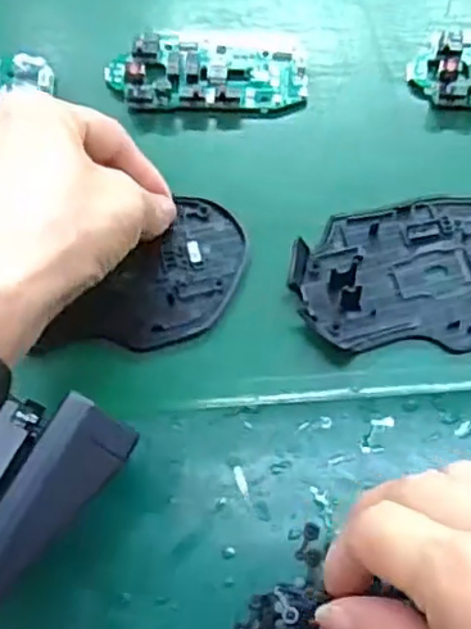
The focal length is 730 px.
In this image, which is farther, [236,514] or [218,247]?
[218,247]

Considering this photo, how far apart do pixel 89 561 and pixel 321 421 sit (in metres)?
0.107

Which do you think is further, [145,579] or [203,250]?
[203,250]

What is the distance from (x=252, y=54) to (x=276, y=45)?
0.58 inches

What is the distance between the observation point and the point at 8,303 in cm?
22.9

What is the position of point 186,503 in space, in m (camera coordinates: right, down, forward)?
(-0.019, 0.075, 0.287)

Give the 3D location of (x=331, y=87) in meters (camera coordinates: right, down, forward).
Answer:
(0.048, -0.112, 0.373)

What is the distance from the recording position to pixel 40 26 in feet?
1.281

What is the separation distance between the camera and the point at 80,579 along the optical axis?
0.280 m

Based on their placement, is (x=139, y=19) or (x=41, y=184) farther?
(x=139, y=19)

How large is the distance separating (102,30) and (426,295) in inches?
8.46

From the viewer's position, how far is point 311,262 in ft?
1.073

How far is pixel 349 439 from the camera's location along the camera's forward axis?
289 millimetres

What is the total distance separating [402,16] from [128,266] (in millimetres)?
196

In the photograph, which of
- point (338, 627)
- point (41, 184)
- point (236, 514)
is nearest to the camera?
point (338, 627)

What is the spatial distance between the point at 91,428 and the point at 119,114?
19.0cm

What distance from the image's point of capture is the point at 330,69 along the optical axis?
1.235 feet

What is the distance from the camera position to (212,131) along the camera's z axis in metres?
0.373

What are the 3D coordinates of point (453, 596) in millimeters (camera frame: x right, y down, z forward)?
(52, 67, 166)

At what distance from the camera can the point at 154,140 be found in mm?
370

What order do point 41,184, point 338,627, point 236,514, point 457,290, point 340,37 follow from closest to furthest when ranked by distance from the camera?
point 338,627, point 41,184, point 236,514, point 457,290, point 340,37

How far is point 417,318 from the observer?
314mm

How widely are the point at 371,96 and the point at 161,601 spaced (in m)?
0.256
